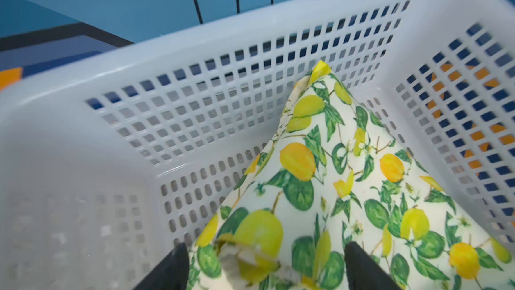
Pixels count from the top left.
Right now, the basket seen at <266, 62> is five inches from the gripper tips.
